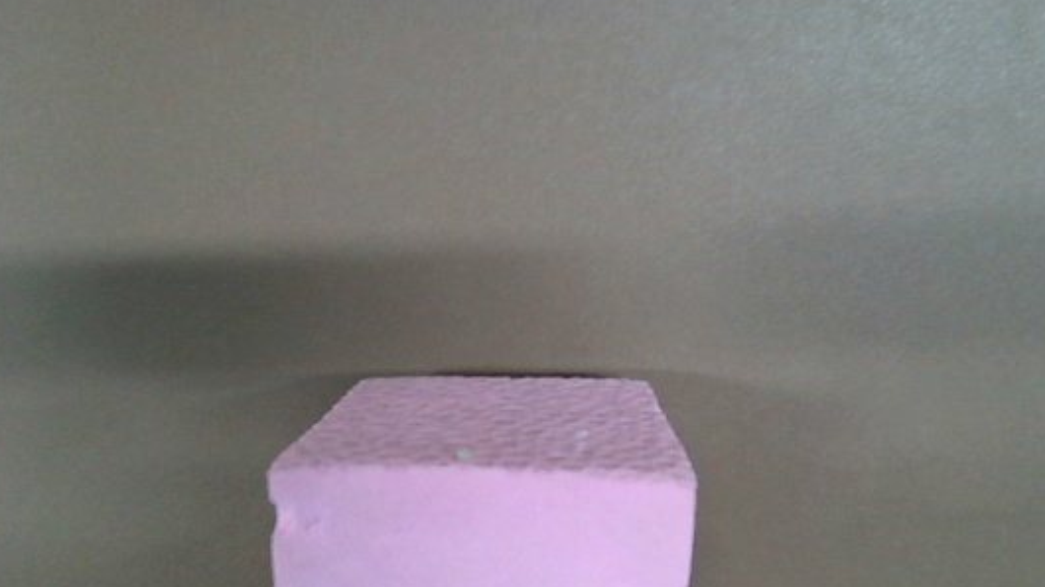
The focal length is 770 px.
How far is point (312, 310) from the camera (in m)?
0.179
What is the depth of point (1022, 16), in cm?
15.9
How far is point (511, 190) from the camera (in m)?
0.171
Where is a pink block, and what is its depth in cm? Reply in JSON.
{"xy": [474, 522], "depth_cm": 10.0}
